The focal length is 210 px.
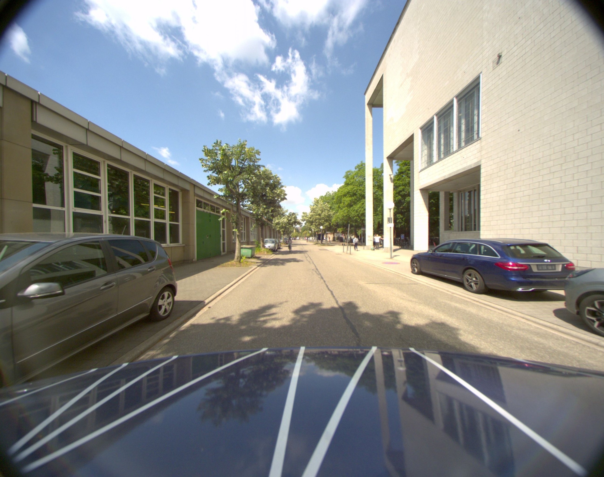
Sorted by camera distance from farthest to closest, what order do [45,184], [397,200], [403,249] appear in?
[397,200], [403,249], [45,184]

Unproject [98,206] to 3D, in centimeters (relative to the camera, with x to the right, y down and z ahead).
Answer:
(-851, -141, 881)

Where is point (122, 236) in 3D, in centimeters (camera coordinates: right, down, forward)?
(-693, -15, 812)

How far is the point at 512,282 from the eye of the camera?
4.75 metres

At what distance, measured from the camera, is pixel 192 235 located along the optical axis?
12.4m

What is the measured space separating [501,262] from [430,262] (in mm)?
2513

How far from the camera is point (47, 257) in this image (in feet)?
7.64

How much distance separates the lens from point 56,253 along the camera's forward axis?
243 cm

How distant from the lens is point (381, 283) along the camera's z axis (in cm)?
769

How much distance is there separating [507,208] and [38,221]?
15276 mm

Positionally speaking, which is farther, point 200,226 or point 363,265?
point 200,226

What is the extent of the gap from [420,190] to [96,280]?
16.2 meters

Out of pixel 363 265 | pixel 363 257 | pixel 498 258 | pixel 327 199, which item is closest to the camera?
pixel 498 258

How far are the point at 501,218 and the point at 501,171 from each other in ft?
6.20

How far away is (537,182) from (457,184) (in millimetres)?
5678

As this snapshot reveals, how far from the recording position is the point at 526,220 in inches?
303

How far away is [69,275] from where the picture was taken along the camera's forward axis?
282 centimetres

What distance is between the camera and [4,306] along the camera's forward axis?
6.15ft

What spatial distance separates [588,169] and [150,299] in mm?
11350

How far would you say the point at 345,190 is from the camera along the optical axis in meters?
35.0

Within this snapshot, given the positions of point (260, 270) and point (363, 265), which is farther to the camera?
point (363, 265)

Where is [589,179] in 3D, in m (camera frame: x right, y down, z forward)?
(8.12, -1.74, 6.02)

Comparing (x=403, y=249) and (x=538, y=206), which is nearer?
(x=538, y=206)
